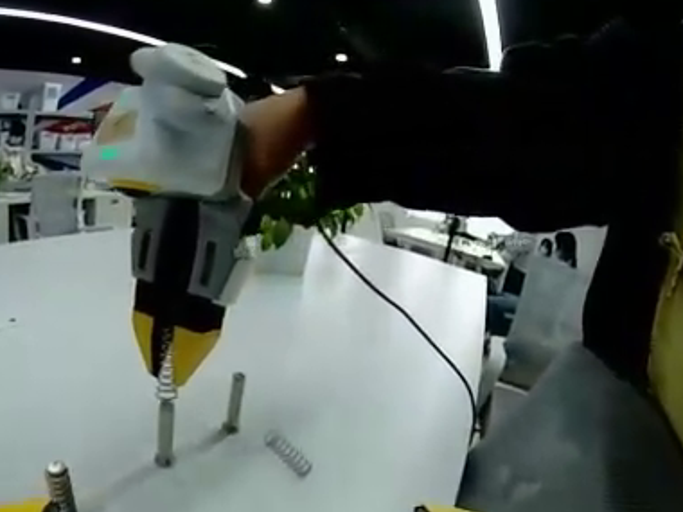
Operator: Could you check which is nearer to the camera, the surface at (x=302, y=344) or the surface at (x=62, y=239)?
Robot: The surface at (x=302, y=344) is in front.
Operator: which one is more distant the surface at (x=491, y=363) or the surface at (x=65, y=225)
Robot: The surface at (x=65, y=225) is more distant.
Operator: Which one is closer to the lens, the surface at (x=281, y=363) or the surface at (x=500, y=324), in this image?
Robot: Closer: the surface at (x=281, y=363)
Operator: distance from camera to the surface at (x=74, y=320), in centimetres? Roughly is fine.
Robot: 44 cm or so.
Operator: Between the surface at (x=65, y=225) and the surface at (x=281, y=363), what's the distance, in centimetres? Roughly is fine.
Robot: It comes to 263 cm.
